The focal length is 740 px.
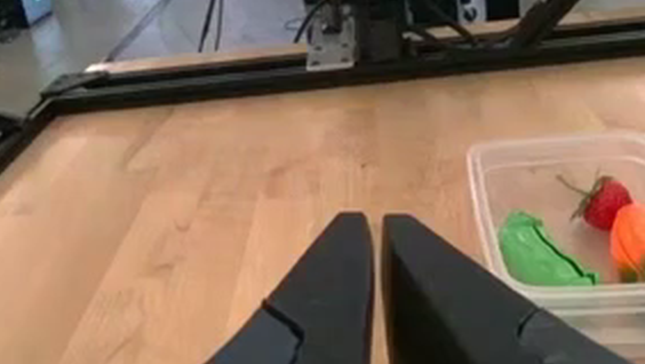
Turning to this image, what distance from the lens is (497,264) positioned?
0.411m

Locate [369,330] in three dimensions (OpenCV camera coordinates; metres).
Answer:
(0.005, 0.015, 0.075)

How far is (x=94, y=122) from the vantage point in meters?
0.769

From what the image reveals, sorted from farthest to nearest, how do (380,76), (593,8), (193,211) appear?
(593,8) > (380,76) > (193,211)

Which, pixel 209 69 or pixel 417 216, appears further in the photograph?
pixel 209 69

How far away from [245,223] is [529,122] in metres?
0.265

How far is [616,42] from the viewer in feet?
2.451

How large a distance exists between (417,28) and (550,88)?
0.549ft

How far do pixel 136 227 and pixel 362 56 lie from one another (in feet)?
1.109

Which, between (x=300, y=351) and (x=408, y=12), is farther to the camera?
(x=408, y=12)

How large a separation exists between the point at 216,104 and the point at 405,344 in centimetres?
70.2

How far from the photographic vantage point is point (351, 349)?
0.224ft

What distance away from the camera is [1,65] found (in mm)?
3678

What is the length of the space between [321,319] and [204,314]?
38.8cm

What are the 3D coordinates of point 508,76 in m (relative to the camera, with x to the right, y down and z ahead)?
(0.187, -0.106, 0.739)

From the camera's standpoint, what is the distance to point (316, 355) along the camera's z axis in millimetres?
66

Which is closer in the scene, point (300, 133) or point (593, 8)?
point (300, 133)

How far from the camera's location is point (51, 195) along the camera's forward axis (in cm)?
62.1

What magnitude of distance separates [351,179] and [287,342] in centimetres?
51.2

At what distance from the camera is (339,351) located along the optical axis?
68 millimetres

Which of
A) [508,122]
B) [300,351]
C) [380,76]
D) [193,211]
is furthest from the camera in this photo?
[380,76]

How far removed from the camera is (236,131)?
0.696m

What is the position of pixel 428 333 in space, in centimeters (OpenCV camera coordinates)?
(1.1, 1.6, 8.1)
